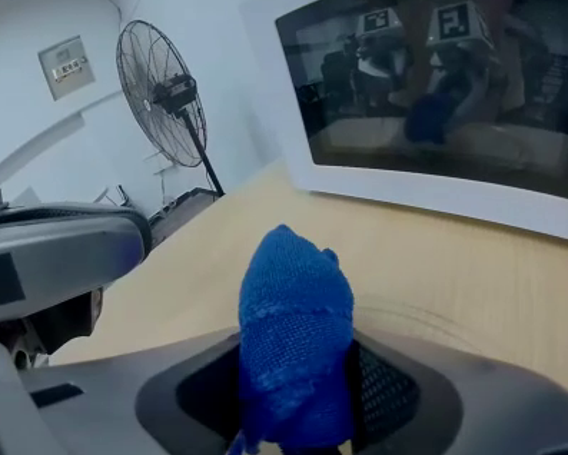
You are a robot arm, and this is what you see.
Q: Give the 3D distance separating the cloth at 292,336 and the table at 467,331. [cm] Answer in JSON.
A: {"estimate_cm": 13.0}
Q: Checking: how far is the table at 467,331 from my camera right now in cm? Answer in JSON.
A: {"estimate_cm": 11.1}
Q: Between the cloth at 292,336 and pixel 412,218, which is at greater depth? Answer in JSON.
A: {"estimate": "pixel 412,218"}
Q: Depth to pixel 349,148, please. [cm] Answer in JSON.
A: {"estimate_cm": 21.5}
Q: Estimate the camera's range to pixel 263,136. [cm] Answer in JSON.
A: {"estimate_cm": 134.4}
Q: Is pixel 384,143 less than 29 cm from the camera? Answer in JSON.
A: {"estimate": true}
